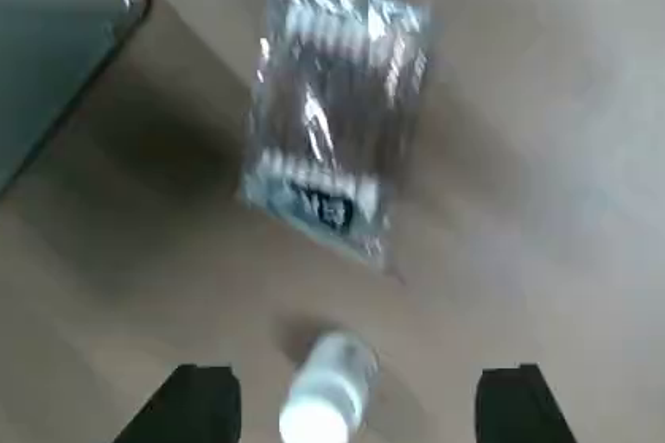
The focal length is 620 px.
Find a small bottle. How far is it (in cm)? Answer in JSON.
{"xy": [327, 397], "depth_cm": 25.1}
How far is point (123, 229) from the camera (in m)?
0.308
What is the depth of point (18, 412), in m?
0.345
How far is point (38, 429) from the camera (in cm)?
34.6
